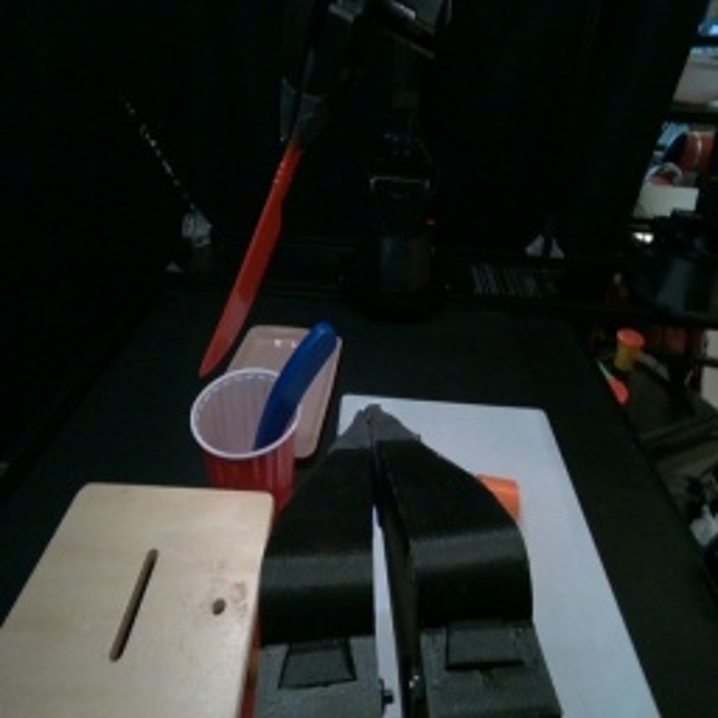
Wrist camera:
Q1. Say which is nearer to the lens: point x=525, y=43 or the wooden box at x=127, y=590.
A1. the wooden box at x=127, y=590

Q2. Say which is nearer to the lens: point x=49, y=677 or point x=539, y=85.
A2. point x=49, y=677

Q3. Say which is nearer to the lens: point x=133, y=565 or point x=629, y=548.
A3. point x=133, y=565

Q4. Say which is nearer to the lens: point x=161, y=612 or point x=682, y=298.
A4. point x=161, y=612

